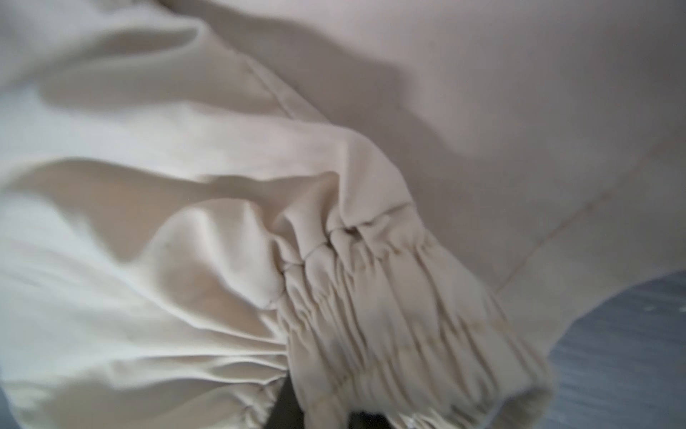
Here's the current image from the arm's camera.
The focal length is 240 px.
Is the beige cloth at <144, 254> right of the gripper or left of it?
left

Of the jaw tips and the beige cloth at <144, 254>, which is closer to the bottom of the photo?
the jaw tips

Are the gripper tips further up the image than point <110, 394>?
yes

